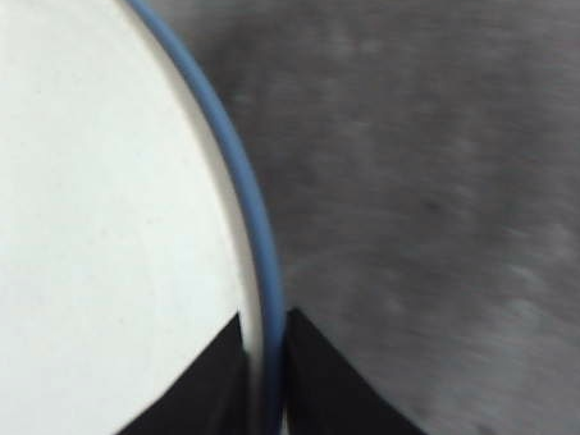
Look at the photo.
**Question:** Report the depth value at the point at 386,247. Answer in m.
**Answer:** 0.247 m, roughly.

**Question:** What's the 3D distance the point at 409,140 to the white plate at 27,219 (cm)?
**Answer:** The distance is about 15.9 cm.

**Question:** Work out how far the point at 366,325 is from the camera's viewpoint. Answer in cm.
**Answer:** About 24.3 cm from the camera.

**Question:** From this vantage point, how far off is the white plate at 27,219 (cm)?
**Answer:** Somewhere near 17.0 cm.

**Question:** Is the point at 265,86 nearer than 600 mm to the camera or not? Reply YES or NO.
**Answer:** YES

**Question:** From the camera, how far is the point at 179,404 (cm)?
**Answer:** 8.5 cm.

